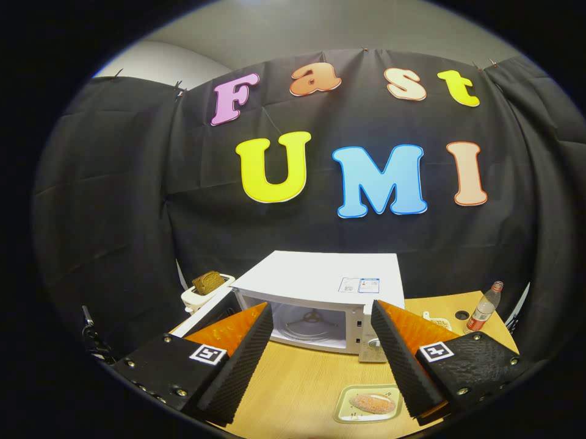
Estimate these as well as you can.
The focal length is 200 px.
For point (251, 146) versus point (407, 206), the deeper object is point (251, 146).
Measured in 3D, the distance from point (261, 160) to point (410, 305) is 0.832 meters.
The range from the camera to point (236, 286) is 0.431 meters.
